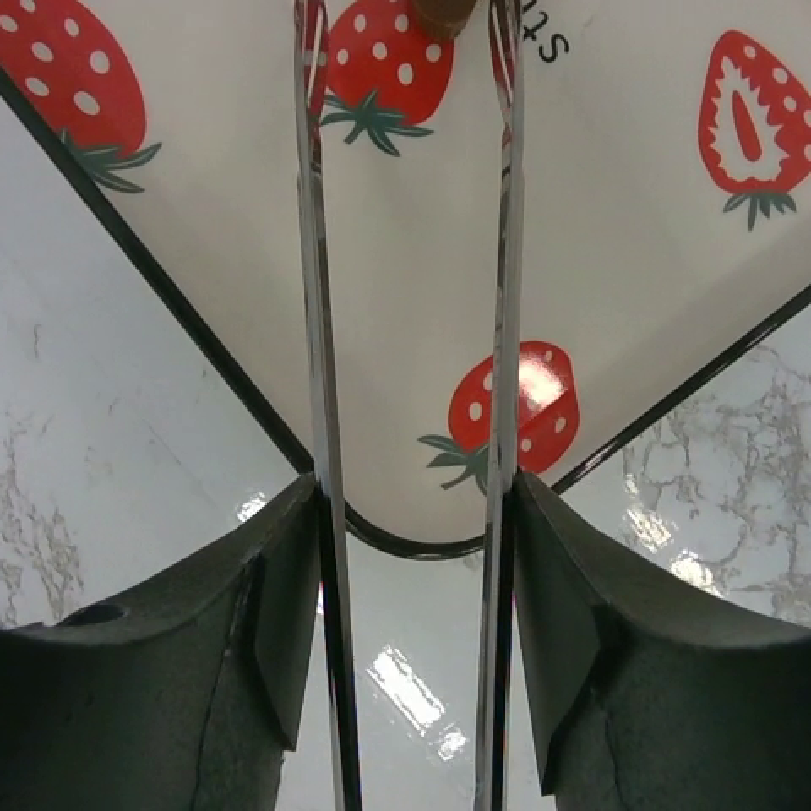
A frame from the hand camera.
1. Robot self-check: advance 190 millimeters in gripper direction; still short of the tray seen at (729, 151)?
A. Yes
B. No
B
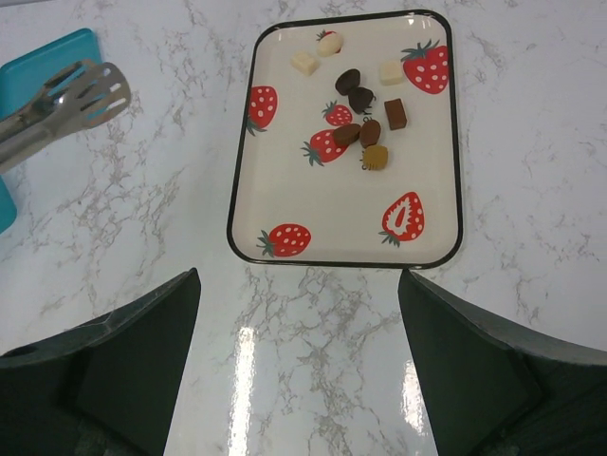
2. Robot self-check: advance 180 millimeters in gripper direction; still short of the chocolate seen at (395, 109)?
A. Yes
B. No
A
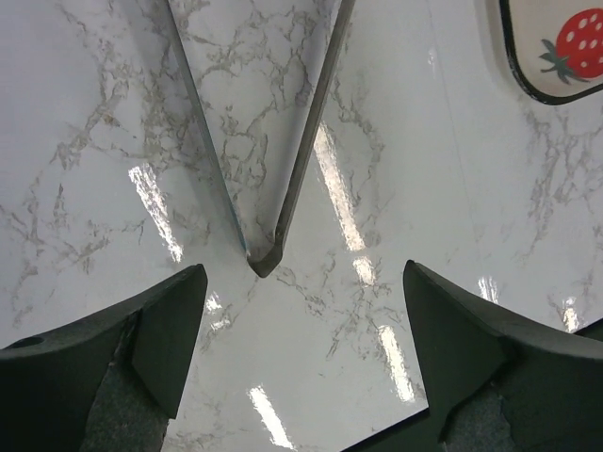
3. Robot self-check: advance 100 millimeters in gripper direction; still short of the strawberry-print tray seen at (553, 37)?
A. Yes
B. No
A
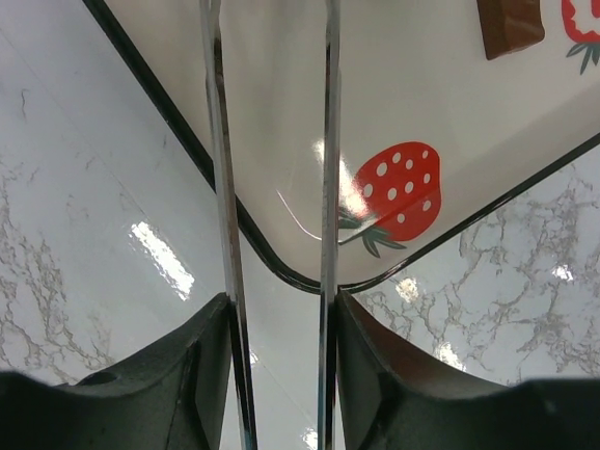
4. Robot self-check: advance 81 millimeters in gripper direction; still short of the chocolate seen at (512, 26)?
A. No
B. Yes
B
